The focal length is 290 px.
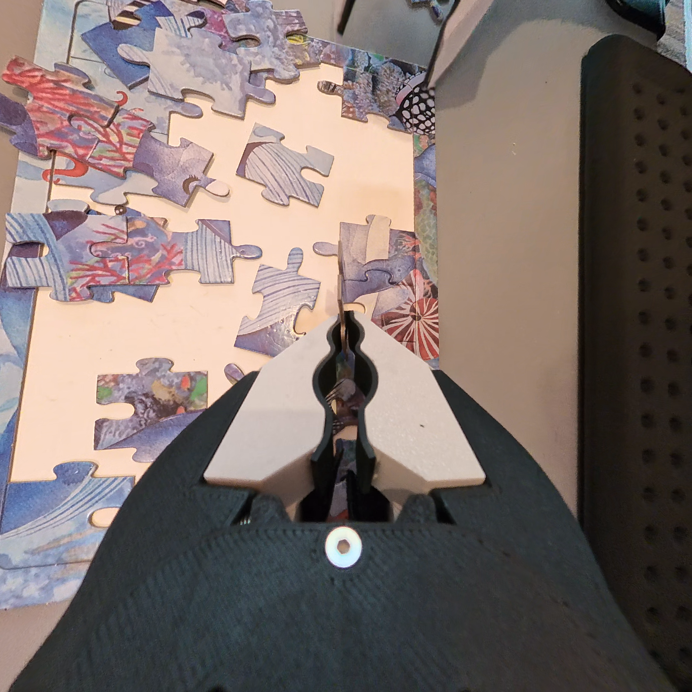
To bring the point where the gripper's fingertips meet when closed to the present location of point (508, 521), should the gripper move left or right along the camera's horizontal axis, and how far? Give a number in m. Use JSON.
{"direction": "right", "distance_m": 0.031}

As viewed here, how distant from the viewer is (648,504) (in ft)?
0.566

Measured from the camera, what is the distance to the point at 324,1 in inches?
7.23

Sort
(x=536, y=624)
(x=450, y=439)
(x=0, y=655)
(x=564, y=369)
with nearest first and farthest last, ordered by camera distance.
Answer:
(x=536, y=624) → (x=450, y=439) → (x=0, y=655) → (x=564, y=369)

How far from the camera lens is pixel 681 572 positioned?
0.173 meters

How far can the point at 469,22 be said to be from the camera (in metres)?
0.153

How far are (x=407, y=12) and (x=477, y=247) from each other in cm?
16.8

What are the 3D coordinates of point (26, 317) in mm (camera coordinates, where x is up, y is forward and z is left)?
(13, 131, 144)

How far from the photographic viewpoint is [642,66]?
0.217 metres

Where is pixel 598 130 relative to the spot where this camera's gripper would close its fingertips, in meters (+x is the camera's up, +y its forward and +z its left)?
(0.141, 0.060, -0.184)

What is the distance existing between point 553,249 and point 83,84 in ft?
0.954

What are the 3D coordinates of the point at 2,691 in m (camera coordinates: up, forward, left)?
(-0.138, 0.116, 0.137)

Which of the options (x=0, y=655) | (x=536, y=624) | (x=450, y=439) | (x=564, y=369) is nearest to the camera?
(x=536, y=624)

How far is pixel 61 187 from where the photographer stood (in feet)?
0.459

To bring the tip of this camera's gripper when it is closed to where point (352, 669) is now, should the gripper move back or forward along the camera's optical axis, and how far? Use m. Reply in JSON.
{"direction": "back", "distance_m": 0.114}

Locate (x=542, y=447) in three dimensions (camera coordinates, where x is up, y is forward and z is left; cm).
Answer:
(-6.5, 18.5, -12.6)

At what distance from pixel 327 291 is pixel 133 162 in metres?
0.117

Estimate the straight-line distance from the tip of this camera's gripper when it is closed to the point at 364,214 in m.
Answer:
0.069

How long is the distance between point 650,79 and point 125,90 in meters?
0.355

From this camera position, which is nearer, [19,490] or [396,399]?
[396,399]

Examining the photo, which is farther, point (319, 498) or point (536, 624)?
point (319, 498)

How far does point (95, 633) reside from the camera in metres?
0.041

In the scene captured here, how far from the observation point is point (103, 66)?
15.0 cm

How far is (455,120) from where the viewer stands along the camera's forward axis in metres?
0.197

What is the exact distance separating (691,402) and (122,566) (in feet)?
0.976

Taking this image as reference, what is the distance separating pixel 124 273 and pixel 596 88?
1.126 feet

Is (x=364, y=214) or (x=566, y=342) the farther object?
(x=566, y=342)
